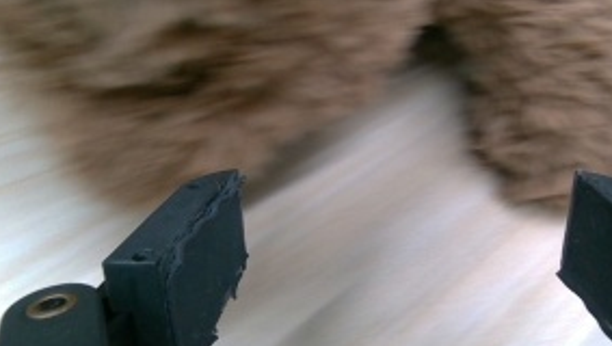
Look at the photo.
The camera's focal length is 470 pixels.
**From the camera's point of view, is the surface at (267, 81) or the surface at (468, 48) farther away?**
surface at (468, 48)

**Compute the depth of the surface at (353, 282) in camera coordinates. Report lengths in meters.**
0.130

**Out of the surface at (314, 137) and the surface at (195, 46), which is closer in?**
surface at (195, 46)

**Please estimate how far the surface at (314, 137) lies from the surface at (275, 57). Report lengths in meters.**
0.056

